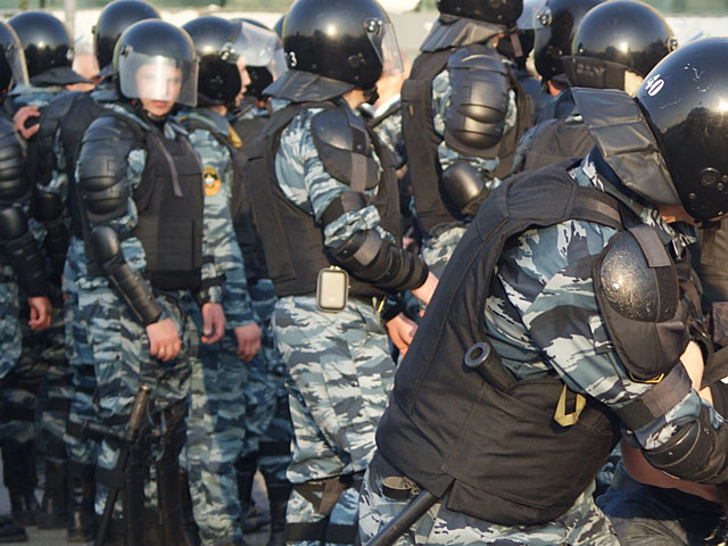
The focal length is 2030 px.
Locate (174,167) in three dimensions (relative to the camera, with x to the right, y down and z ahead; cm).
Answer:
(-84, -47, 906)

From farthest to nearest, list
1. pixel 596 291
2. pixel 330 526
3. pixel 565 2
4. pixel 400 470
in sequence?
pixel 565 2
pixel 330 526
pixel 400 470
pixel 596 291

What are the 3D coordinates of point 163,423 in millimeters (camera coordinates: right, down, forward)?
(-880, 661, 8915)

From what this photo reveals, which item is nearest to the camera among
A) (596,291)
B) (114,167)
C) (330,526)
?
(596,291)

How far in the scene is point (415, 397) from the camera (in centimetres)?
463

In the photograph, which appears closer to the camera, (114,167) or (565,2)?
(114,167)

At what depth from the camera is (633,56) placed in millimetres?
8302

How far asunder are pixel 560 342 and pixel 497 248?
27 cm

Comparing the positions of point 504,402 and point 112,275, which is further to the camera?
point 112,275

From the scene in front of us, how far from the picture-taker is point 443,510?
4541 mm

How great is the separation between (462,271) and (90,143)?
4.33 metres

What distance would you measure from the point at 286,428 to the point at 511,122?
2125mm

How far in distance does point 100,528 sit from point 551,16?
3640 mm

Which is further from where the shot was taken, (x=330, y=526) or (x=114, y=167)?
(x=114, y=167)

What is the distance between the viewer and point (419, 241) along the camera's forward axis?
1057 centimetres

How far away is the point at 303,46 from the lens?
7836mm

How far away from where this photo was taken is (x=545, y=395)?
14.2 ft

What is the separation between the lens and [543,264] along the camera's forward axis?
13.5 feet

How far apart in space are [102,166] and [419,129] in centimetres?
181

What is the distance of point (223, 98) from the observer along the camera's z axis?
11.4 m

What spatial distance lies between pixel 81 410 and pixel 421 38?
498 inches

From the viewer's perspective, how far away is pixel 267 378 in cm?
1071

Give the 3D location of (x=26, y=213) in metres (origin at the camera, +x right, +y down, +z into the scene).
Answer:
(-1.70, -0.30, 10.24)
